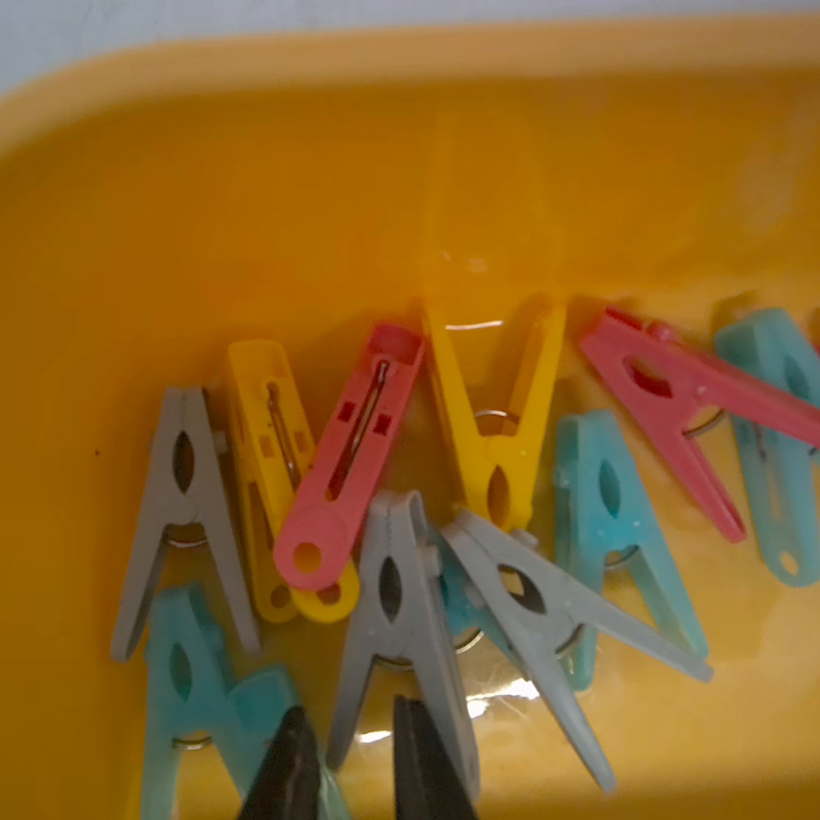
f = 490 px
Question: When the wrist drifts right in the image from above the grey clothespin near (183, 498), is it going toward or away from the red clothespin near (335, 491)?
Answer: Toward.

Question: Which way would you flick the red clothespin near (335, 491), left or right from the camera's view, to widen its gap to the grey clothespin near (183, 498)?
Answer: Right.

